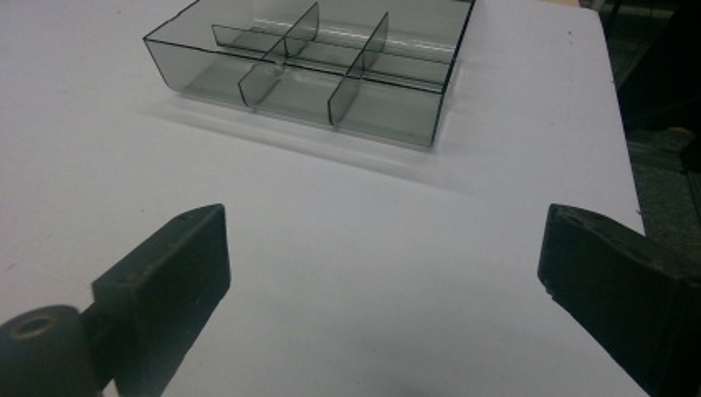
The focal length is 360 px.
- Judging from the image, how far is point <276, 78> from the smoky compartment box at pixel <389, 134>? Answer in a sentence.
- The actual distance between point <276, 78> and the smoky compartment box at pixel <389, 134> is close to 71 mm.
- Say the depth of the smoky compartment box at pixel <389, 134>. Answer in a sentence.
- Looking through the camera, the smoky compartment box at pixel <389, 134> is about 204 mm away.
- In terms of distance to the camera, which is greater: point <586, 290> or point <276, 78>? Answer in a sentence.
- From the camera's viewpoint, the farther of point <586, 290> and point <276, 78> is point <276, 78>.
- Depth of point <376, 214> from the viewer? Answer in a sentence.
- The range from the camera to point <376, 214> is 183 mm.
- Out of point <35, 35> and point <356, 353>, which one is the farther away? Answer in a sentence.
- Between point <356, 353> and point <35, 35>, the one that lies farther from the camera is point <35, 35>.
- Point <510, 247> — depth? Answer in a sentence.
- The distance between the camera and point <510, 247> comes out to 169 mm.
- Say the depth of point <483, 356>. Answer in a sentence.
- The distance between the camera and point <483, 356> comes out to 138 mm.
